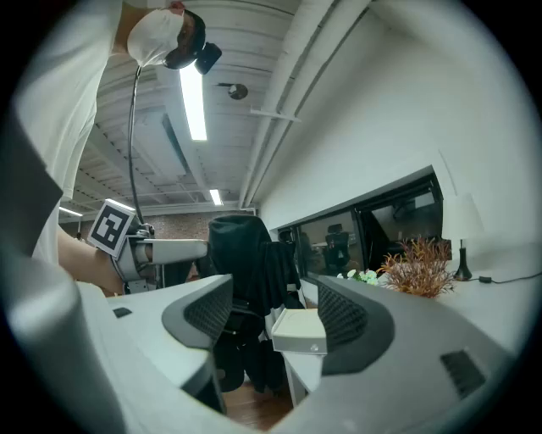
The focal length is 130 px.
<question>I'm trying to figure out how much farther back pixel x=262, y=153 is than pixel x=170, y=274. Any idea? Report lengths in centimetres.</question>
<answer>~177.2 centimetres</answer>
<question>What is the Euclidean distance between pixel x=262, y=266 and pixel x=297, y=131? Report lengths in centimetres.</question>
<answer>~193.5 centimetres</answer>
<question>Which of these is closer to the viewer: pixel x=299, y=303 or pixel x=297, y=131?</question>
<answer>pixel x=299, y=303</answer>
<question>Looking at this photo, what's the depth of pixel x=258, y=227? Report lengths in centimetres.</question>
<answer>~57.9 centimetres</answer>
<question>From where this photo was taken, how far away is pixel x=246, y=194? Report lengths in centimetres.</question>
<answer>~360.0 centimetres</answer>
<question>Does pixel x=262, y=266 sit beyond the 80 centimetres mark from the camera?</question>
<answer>no</answer>
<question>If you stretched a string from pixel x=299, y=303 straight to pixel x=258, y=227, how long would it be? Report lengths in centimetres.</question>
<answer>~38.5 centimetres</answer>
